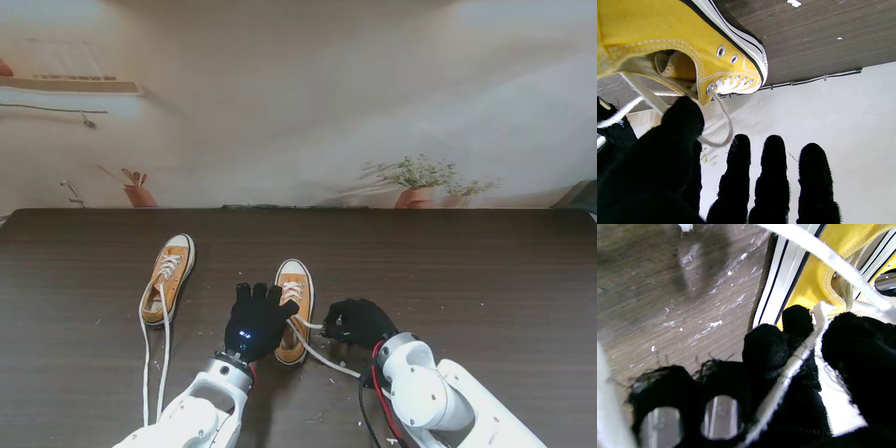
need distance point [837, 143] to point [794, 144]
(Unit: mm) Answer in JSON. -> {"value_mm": 90}
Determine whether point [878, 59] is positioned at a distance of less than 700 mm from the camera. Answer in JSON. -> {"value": true}
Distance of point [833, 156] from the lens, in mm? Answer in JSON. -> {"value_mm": 398}
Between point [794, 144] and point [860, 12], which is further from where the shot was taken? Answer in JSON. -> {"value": "point [794, 144]"}
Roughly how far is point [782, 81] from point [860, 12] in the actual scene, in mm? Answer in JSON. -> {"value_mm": 248}
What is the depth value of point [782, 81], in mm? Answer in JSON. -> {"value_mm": 422}
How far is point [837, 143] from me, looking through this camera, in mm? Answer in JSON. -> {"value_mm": 400}
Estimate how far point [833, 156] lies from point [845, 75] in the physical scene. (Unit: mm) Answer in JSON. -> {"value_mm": 184}
